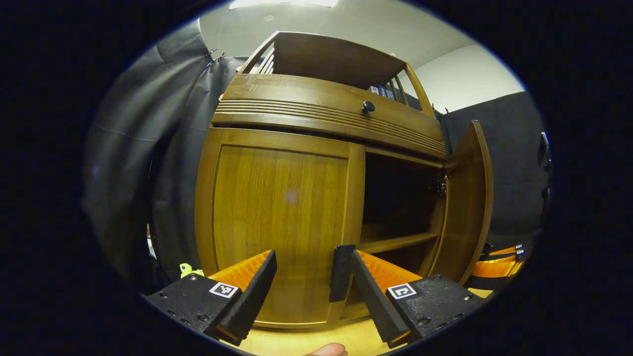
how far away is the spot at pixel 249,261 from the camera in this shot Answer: It's about 11.5cm away.
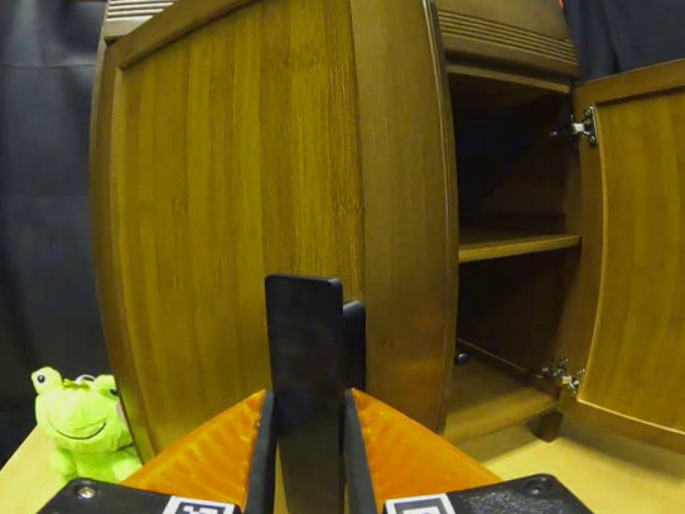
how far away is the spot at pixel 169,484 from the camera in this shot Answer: It's about 7.7cm away.
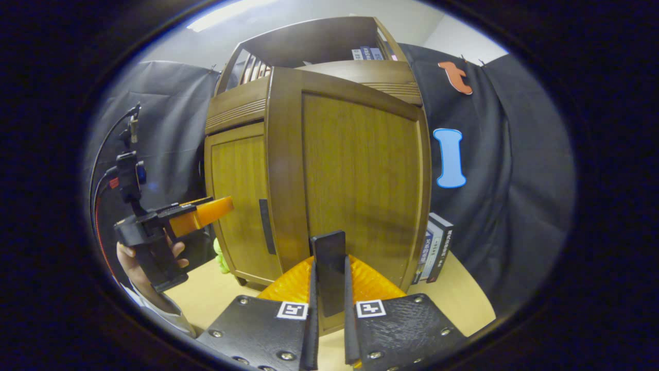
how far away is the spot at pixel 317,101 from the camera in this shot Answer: It's about 16.8cm away.
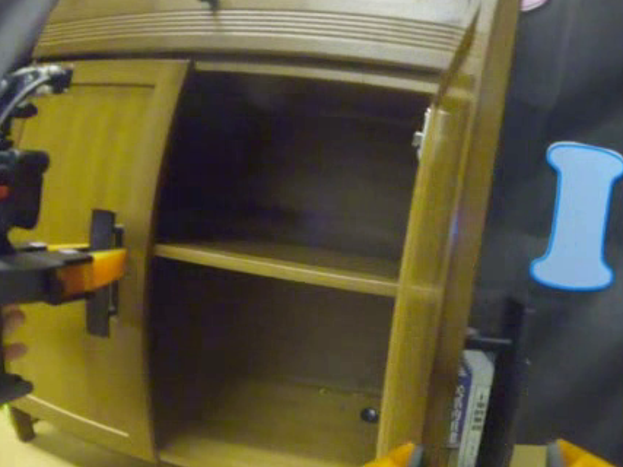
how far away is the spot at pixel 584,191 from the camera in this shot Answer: It's about 75.1cm away.
